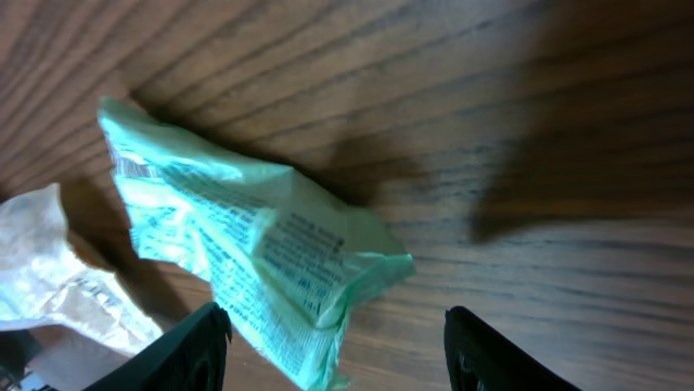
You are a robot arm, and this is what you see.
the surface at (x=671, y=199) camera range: 7.7 cm
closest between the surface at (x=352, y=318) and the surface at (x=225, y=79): The surface at (x=225, y=79)
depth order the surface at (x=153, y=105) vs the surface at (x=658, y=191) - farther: The surface at (x=153, y=105)
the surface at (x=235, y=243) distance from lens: 10.8 cm
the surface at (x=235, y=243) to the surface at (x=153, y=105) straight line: 6.7 cm
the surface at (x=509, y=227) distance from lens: 9.7 cm
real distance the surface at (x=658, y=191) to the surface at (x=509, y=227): 3.3 cm
